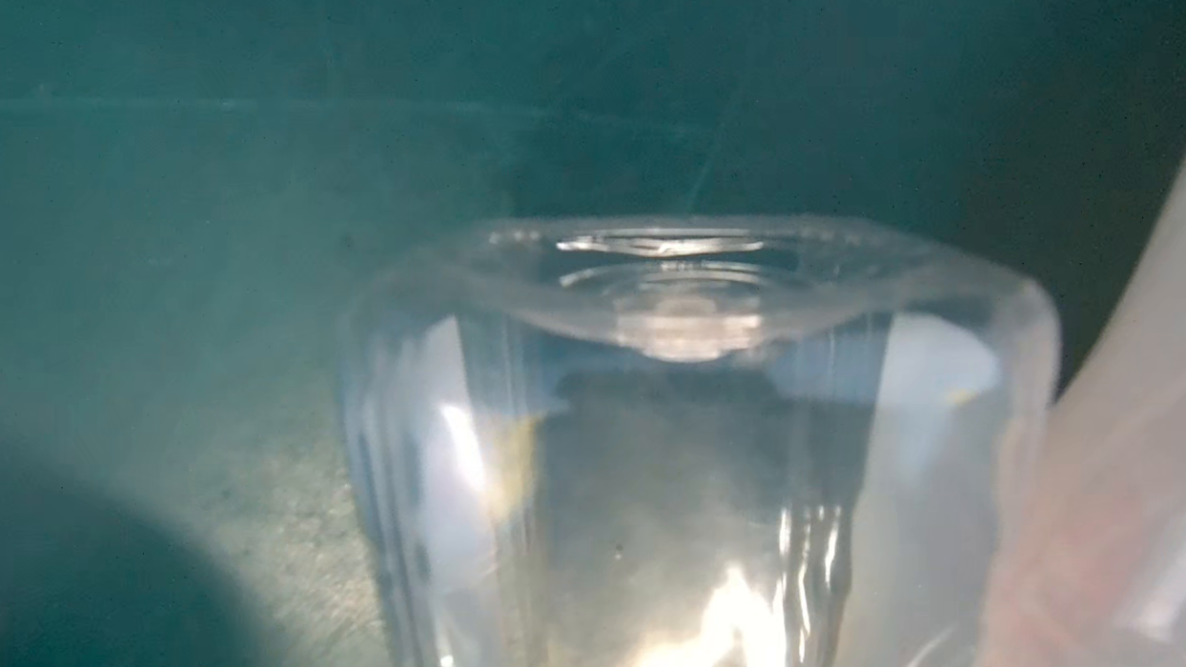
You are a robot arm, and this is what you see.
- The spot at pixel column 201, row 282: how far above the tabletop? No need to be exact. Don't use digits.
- zero centimetres
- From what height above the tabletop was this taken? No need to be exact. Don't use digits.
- ten centimetres
